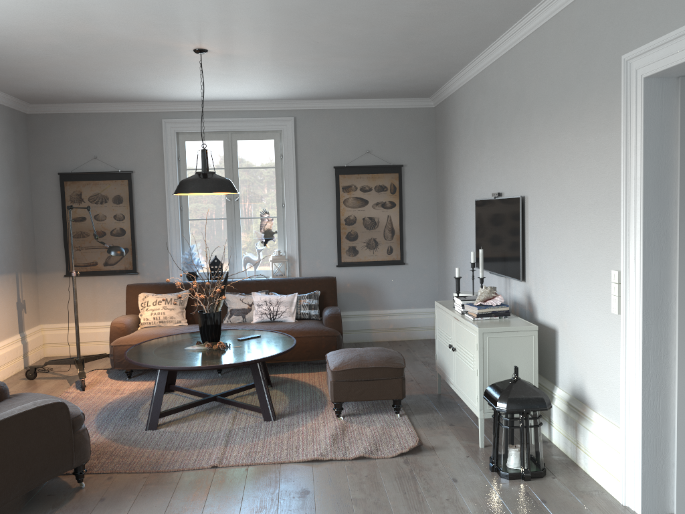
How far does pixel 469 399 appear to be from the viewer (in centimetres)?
390

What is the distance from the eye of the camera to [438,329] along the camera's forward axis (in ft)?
15.4

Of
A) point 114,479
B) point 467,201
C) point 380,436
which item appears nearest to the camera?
point 114,479

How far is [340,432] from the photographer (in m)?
3.97

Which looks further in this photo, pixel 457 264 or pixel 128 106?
pixel 128 106

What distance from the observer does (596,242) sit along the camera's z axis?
3.21m

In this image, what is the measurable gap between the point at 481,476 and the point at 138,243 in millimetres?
4655

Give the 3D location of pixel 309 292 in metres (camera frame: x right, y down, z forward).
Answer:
(-0.34, 0.41, 6.13)

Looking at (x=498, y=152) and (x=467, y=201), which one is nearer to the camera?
(x=498, y=152)

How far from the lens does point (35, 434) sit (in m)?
3.03

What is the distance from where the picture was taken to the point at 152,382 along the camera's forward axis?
5.36 metres

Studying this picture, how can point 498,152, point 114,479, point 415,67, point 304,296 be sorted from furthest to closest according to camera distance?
point 304,296
point 415,67
point 498,152
point 114,479

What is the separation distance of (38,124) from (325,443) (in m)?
4.87

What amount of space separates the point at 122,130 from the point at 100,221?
102 centimetres

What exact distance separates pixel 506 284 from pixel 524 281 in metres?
0.36

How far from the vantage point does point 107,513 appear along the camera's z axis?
3019mm

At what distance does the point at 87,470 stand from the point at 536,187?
10.9 feet

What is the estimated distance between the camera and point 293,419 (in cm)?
427

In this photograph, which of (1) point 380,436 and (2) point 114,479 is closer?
(2) point 114,479

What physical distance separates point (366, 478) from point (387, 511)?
381 millimetres

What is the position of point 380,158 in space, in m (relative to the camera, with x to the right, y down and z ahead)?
(0.43, -1.07, 6.72)

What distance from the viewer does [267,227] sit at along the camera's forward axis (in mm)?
6721

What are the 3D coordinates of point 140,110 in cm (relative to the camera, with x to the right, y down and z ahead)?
(-220, -156, 647)
